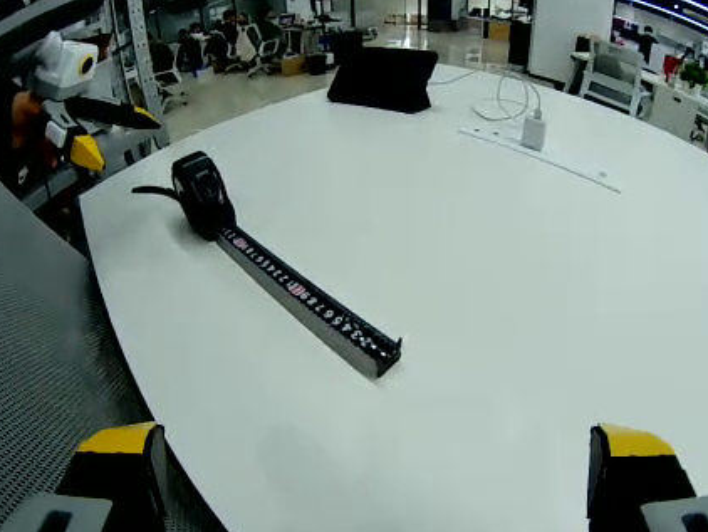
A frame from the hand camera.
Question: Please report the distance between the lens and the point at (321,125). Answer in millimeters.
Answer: Around 625 mm

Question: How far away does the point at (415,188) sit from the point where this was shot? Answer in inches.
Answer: Around 16.9 in

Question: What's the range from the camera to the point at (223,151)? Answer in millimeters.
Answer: Around 569 mm

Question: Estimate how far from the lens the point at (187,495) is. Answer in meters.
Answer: Around 0.185 m

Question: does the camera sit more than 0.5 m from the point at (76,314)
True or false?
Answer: False

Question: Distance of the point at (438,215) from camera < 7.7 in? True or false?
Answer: False

